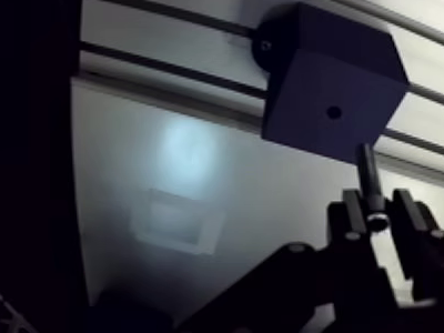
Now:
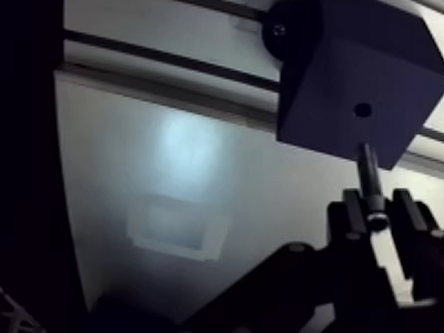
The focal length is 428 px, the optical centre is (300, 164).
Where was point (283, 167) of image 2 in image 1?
[271, 166]
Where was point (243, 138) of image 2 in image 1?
[235, 139]
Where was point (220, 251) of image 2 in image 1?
[215, 245]
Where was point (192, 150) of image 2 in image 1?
[191, 150]
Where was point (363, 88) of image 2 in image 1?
[333, 94]
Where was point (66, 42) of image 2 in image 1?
[81, 53]
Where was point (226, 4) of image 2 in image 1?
[221, 23]
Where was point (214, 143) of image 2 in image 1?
[211, 144]
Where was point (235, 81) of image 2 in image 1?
[229, 89]
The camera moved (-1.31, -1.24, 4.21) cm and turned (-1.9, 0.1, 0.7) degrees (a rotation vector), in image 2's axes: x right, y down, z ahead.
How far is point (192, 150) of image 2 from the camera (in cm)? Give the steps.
In image 1: (191, 150)
Lens distortion: small
With the camera's turn undone = (191, 150) rotated by (1.9, -0.1, -0.7) degrees = (190, 137)
Parallax in y = 137 - 150 = -13 px
Pixels from centre = 137 - 164 = -27 px
Depth = (focal length * move down - pixels from centre * move ahead) / parallax = (428 * (-1.24) - (-27) * 4.21) / (-13) = (-530.72 - (-113.67)) / (-13) = -417.05 / (-13) = 32.1 cm
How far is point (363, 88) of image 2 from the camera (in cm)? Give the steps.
In image 1: (333, 94)
Lens distortion: small
With the camera's turn undone = (333, 94) rotated by (1.9, -0.1, -0.7) degrees = (331, 79)
Parallax in x = 331 - 363 = -32 px
Pixels from centre = 331 - 300 = 31 px
Depth = (focal length * move right - pixels from centre * move ahead) / parallax = (428 * (-1.31) - 31 * 4.21) / (-32) = (-560.68 - 130.51) / (-32) = -691.19 / (-32) = 21.6 cm
